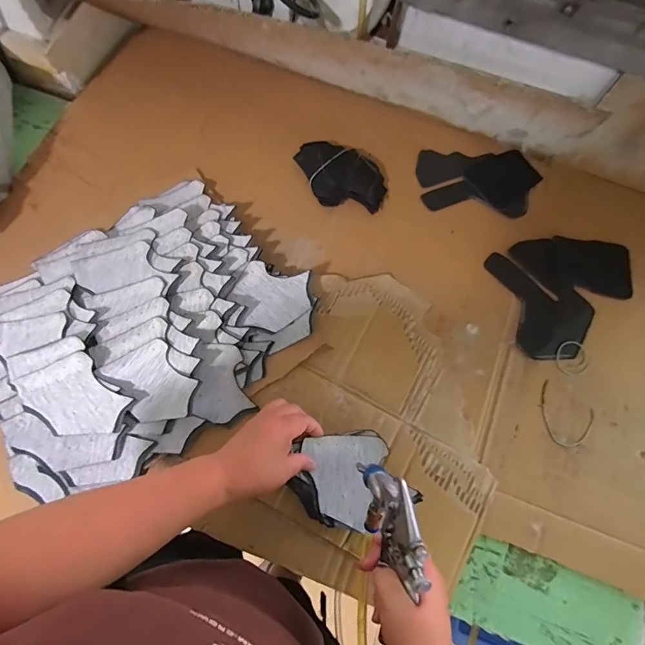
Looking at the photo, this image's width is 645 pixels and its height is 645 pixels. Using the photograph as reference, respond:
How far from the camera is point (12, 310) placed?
0.536 metres

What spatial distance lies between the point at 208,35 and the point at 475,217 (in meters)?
0.543

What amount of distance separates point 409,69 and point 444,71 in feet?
0.170

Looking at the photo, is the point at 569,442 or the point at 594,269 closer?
the point at 569,442

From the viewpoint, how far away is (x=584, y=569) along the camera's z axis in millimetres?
521

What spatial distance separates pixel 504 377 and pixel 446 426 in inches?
4.47

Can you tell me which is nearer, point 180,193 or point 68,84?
point 180,193

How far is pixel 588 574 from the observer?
0.520 meters

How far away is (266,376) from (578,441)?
1.453ft

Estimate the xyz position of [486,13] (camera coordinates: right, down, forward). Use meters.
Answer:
(0.219, -0.415, 0.536)

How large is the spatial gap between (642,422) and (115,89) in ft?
3.271

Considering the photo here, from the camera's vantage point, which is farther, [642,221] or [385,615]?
[642,221]

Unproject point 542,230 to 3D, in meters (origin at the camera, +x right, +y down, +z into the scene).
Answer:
(0.356, -0.149, 0.648)

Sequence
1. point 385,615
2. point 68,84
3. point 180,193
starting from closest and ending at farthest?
point 385,615 < point 180,193 < point 68,84

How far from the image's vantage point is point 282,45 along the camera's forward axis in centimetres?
62.9

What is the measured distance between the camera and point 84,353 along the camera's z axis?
1.654 feet

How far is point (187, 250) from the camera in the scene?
57.3 cm

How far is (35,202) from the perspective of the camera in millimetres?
639

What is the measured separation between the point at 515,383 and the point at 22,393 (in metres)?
0.655

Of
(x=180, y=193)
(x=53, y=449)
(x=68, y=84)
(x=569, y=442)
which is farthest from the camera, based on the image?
(x=68, y=84)

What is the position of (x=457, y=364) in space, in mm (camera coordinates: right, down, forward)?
(195, 60, 578)

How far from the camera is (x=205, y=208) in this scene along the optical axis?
24.37 inches

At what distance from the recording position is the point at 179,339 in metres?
0.524
